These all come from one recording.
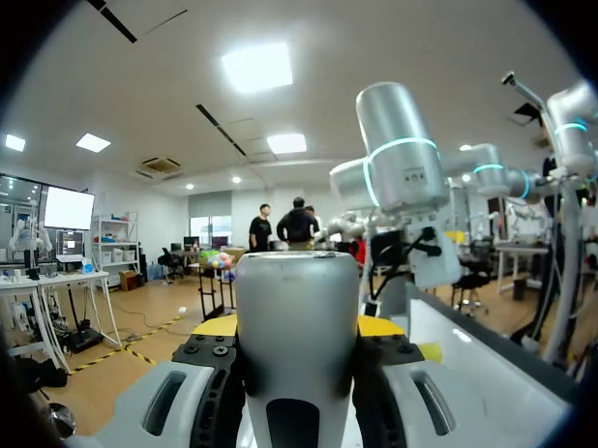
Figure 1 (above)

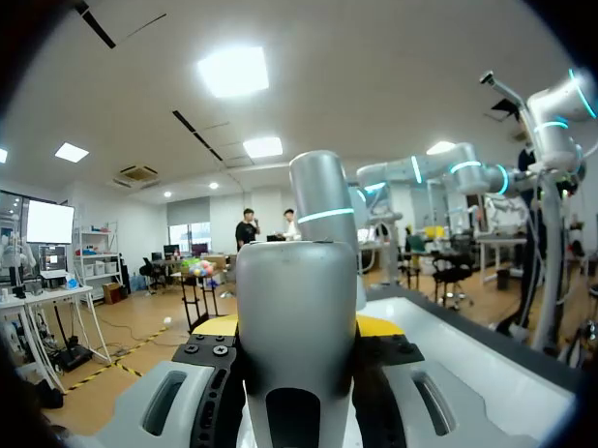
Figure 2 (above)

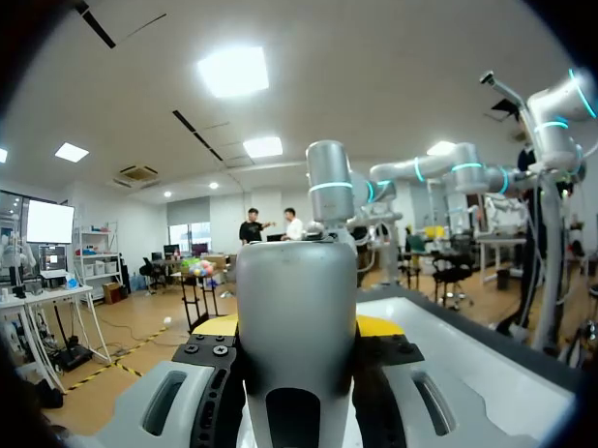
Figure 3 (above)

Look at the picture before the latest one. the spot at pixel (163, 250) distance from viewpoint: 5.00 meters
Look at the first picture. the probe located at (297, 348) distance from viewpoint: 0.07 meters
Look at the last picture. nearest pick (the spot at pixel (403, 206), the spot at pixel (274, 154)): the spot at pixel (274, 154)
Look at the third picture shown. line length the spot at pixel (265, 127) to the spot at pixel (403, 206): 3.78 meters
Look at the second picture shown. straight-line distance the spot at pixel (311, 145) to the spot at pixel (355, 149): 0.88 meters
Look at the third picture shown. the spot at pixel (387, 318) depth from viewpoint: 0.53 meters
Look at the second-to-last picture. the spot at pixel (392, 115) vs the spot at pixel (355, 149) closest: the spot at pixel (392, 115)
